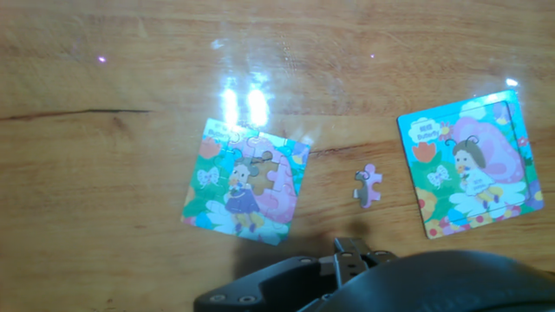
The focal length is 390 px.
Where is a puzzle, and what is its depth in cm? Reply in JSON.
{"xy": [226, 209], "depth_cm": 44.1}
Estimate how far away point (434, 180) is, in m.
0.46
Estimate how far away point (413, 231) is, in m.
0.46
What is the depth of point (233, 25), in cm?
44.6
